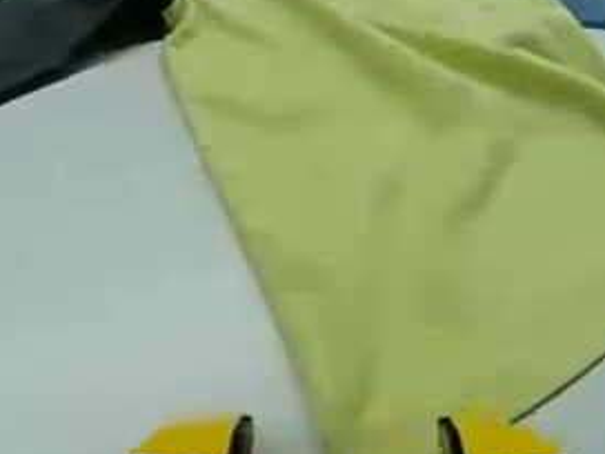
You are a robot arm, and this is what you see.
i need the depth for the surface at (274, 219)
Report lengths in cm. Round it. Answer: 17 cm.
What's farther from the viewpoint: the surface at (179, 261) or the surface at (270, 415)? Answer: The surface at (179, 261).
What's the length of the vector from the surface at (285, 110) to the surface at (179, 261)? Report lengths in cm. Round it. Answer: 9 cm.
How far back from the lens is the surface at (285, 110)? Report lengths in cm. Round it. Answer: 21 cm.
What distance separates the surface at (325, 7) from the camera? Report lengths in cm. Round it. Answer: 26 cm.
